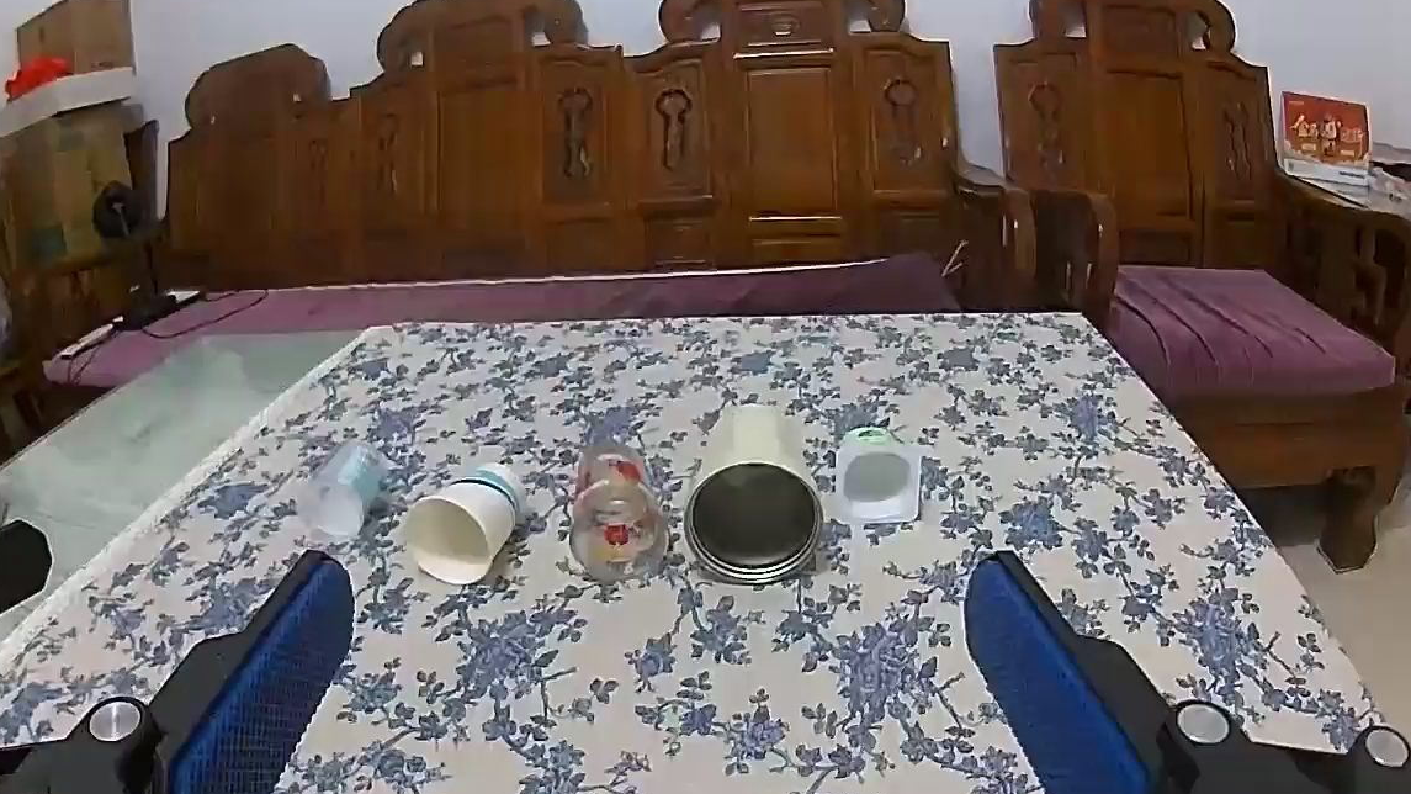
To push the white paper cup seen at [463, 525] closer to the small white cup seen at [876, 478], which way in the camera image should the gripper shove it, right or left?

Right

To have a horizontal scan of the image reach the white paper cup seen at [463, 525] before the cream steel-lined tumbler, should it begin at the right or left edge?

Left

